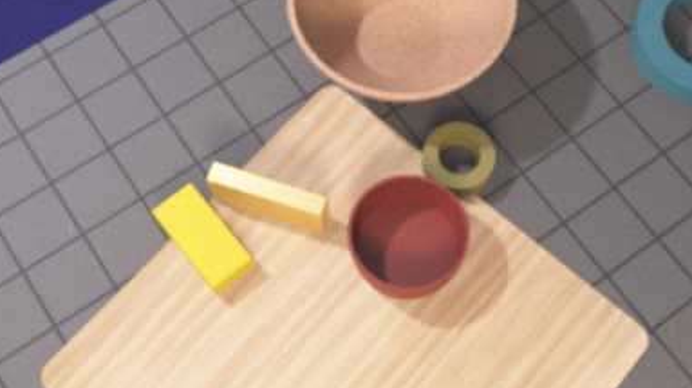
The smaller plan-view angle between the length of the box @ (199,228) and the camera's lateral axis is 51°.
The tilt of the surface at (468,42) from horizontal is 50°.
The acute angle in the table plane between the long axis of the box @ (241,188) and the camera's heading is 68°.
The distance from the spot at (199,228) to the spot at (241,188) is 4 cm.
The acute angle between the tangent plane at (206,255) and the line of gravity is 90°.
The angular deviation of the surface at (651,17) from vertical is 90°.
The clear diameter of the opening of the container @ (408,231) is 8 cm.
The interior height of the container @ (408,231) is 3 cm.
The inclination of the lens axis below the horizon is 69°.
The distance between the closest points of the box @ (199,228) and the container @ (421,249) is 7 cm.
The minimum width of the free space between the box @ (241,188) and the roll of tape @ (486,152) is 8 cm.
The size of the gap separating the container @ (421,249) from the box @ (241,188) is 2 cm.
